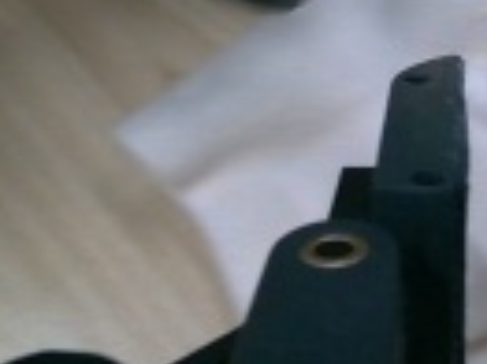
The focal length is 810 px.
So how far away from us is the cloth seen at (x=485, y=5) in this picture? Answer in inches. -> 5.4 inches
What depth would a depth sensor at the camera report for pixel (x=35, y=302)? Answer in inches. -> 6.6 inches
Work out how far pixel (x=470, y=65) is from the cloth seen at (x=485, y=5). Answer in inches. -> 0.4 inches
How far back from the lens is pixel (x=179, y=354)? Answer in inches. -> 5.9 inches
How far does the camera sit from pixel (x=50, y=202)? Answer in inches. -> 7.0 inches
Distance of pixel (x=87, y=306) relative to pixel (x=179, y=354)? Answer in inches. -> 0.9 inches
